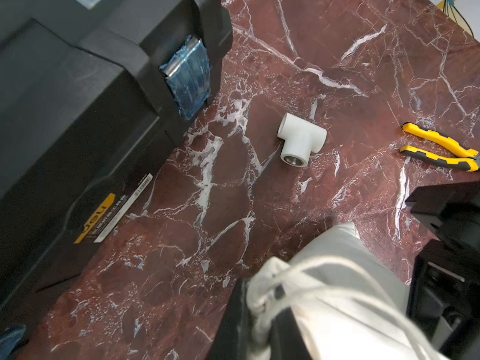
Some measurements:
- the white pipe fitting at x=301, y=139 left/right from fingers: Right 2.4 in
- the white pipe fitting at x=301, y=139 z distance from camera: 11.6 in
